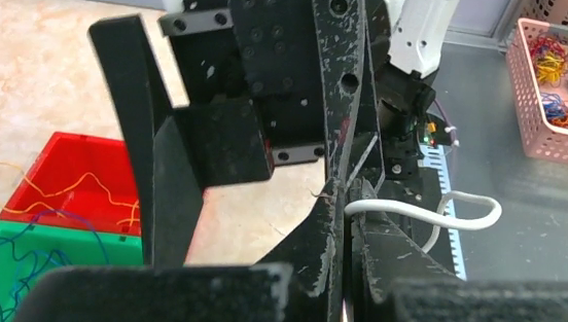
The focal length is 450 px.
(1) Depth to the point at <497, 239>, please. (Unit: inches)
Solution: 23.0 in
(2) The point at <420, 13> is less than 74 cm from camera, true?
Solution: Yes
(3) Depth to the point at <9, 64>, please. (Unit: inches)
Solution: 28.9 in
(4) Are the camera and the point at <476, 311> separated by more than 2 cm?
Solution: Yes
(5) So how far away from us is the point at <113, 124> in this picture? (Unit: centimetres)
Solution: 67.1 cm
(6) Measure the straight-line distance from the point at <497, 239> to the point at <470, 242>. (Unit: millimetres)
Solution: 41 mm
